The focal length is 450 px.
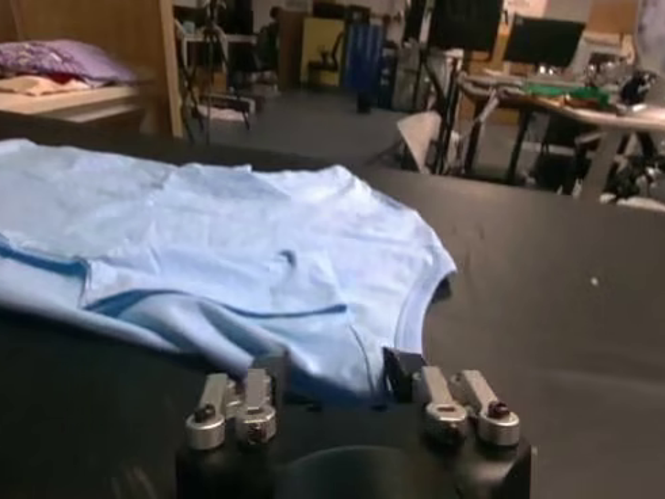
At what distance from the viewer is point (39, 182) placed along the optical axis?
1.450 ft

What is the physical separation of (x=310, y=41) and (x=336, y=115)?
213.8 centimetres

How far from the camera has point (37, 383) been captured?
0.22 meters

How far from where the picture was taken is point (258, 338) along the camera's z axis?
25.8 centimetres

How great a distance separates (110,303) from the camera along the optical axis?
27.1 centimetres

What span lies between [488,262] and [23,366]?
0.35 metres

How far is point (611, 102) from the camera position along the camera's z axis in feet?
5.12

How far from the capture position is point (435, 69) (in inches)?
136.54

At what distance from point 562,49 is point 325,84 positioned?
4.06 m

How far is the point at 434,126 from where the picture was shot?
333.1 cm

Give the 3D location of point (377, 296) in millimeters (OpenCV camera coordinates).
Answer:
(30, 32, 308)

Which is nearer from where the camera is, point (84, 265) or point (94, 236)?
point (84, 265)

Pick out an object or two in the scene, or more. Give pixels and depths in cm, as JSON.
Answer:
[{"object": "T-shirt", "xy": [179, 244], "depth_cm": 34.7}]

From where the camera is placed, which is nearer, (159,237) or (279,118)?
(159,237)

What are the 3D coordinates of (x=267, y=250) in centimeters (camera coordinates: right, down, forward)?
(-5.3, 0.1, 35.8)

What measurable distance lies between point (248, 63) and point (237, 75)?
200 mm

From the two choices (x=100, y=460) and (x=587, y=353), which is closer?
(x=100, y=460)

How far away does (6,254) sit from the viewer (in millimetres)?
300
